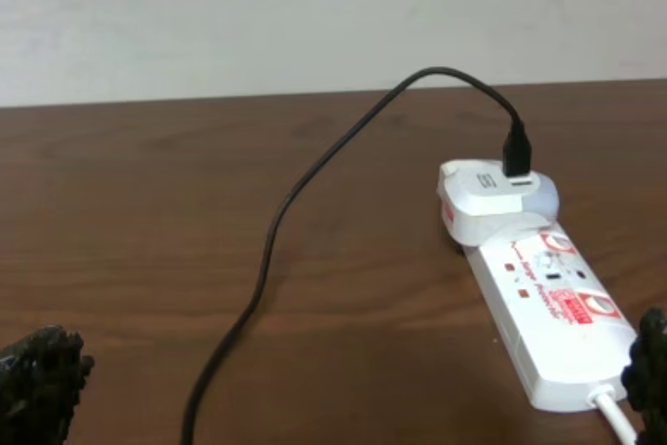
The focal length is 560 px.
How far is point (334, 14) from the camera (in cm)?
57.9
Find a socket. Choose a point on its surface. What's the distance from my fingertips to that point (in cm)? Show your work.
Where the fingertips would meet: at (339, 374), depth ~ 9.5 cm
Socket: at (543, 300), depth ~ 29.6 cm
Ahead = object depth - fingertip depth = 29.6 - 9.5 = 20.1 cm
Right of the fingertips ~ 10.9 cm
Down from the fingertips ~ 3.5 cm
Straight-line distance = sqrt(ahead**2 + right**2 + down**2) = sqrt(20.1**2 + 10.9**2 + 3.5**2) = 23.1 cm
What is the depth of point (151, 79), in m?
0.597
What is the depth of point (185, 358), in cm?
30.2
